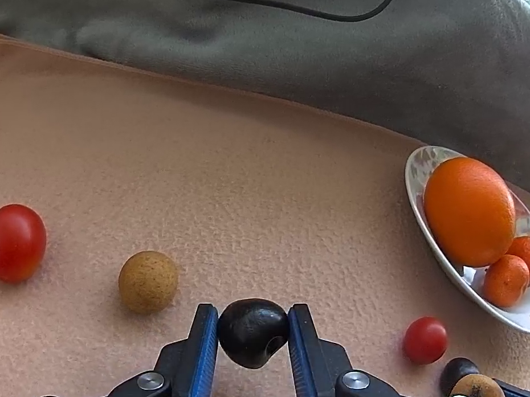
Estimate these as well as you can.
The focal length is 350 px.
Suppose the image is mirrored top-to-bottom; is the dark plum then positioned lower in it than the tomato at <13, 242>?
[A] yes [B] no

[B]

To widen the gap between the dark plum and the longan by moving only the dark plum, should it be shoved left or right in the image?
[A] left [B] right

[B]

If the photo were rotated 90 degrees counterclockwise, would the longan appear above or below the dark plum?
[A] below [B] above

[A]

